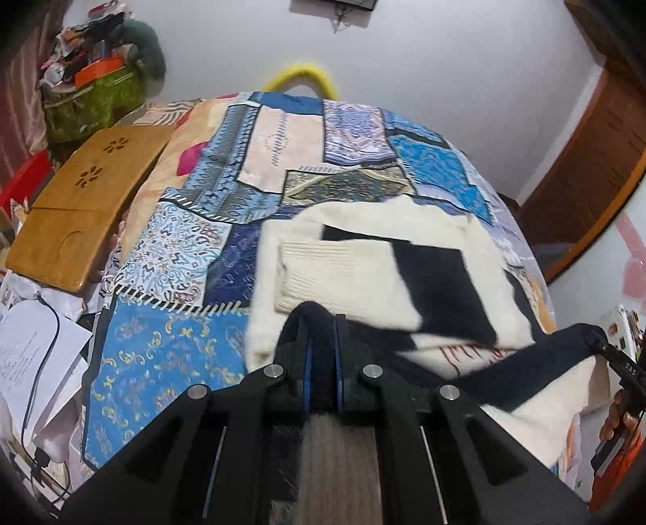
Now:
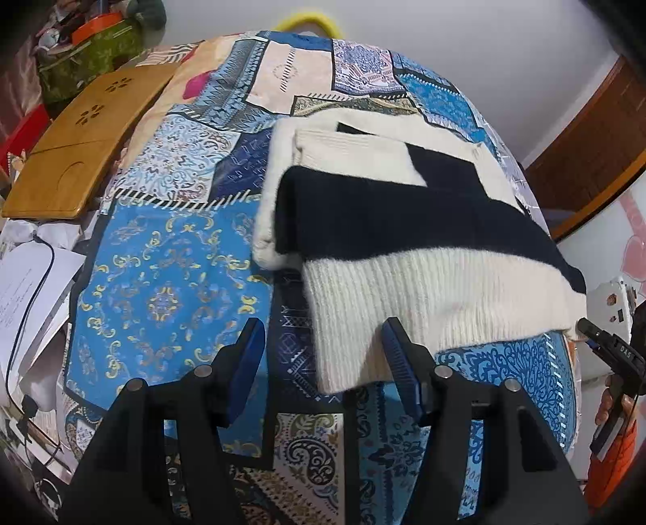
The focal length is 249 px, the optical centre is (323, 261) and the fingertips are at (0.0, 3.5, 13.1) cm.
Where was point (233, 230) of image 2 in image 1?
[226, 341]
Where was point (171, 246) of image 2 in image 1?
[172, 349]
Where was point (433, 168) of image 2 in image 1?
[417, 270]
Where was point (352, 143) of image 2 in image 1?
[336, 253]
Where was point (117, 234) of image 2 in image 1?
[120, 330]
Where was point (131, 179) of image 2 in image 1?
[128, 275]
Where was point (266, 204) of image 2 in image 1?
[255, 320]
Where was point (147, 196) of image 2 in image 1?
[145, 296]
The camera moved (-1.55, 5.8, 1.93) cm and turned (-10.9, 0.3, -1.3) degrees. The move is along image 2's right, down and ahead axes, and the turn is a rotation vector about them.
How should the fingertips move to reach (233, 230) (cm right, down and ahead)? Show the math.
Same point in image 1: (226, 341)
Lens distortion: too large to triangulate
Depth: about 20.2 cm
Right of the camera: about -7.7 cm
Down from the camera: about -2.6 cm
From the fingertips = (right, down, depth) - fingertips = (-7.7, -2.6, 20.2) - (0.0, 3.5, 13.1) = (-7.7, -6.1, 7.1) cm
Between the fingers? no
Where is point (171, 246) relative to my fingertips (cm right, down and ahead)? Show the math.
Same point in image 1: (172, 349)
Lens distortion: too large to triangulate
Depth: about 19.6 cm
Right of the camera: about -13.8 cm
Down from the camera: about -1.4 cm
From the fingertips = (right, down, depth) - fingertips = (-13.8, -1.4, 19.6) - (0.0, 3.5, 13.1) = (-13.8, -4.9, 6.5) cm
Between the fingers? no
